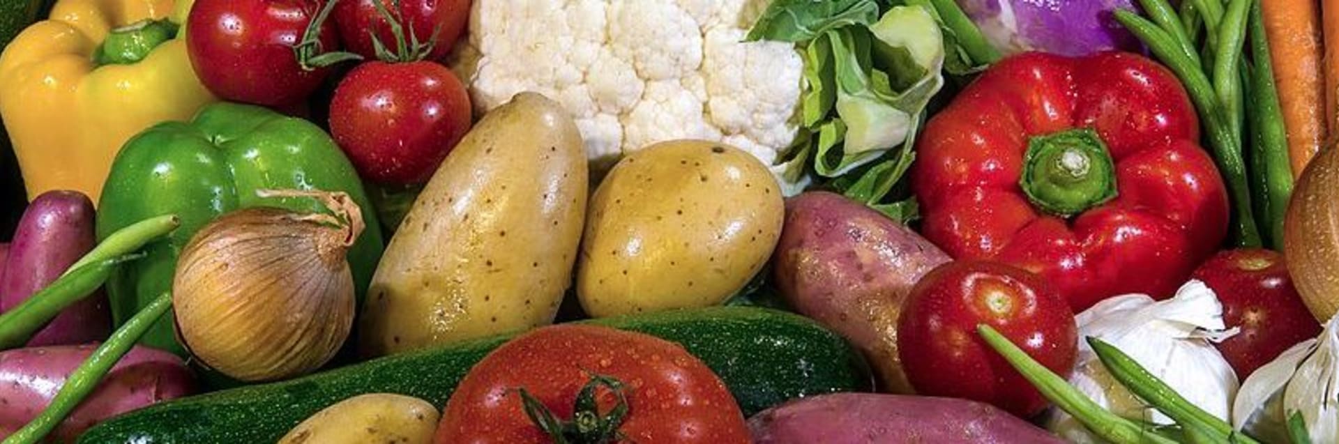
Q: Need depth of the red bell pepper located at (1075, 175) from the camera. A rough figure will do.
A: approximately 60 centimetres
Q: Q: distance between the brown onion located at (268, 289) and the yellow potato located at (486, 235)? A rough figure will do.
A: approximately 7 centimetres
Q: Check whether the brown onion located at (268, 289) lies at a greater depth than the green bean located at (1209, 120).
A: nope
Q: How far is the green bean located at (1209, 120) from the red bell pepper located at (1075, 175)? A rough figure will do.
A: approximately 6 centimetres
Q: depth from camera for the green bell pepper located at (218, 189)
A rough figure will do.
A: approximately 59 centimetres
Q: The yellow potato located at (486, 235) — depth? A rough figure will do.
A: approximately 57 centimetres
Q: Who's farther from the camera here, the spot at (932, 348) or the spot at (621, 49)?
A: the spot at (621, 49)
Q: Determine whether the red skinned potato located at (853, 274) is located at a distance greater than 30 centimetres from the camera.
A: yep
